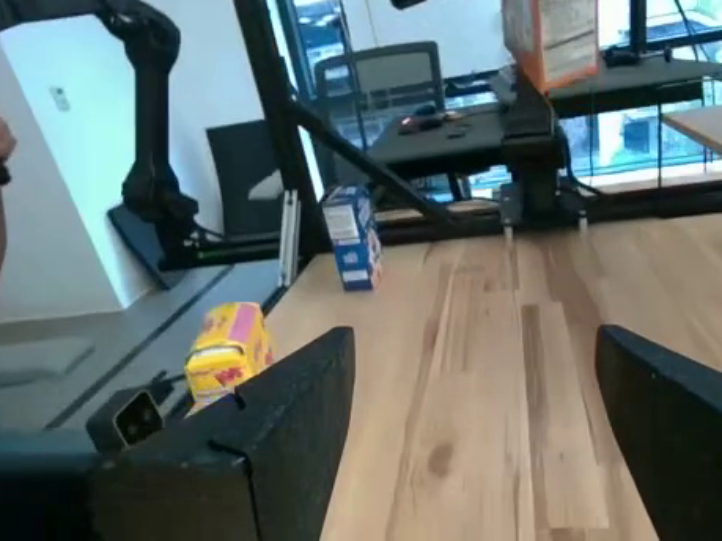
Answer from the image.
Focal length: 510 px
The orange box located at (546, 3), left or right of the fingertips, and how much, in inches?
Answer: Roughly 2.2 inches to the right.
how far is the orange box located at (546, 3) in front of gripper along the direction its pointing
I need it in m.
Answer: Around 0.244 meters to go.
